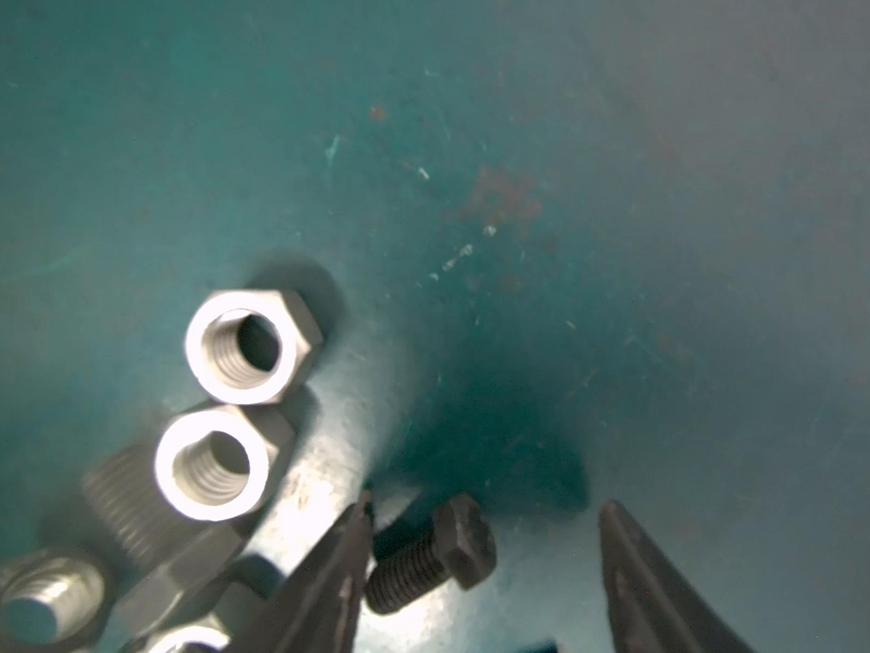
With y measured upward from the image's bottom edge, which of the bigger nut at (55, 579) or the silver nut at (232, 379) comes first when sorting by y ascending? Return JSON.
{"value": "the bigger nut"}
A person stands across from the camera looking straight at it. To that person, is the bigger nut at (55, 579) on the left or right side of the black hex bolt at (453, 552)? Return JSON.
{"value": "right"}
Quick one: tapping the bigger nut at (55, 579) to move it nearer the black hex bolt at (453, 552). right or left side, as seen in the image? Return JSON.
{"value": "left"}
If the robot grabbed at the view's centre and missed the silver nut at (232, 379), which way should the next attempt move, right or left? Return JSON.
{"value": "left"}
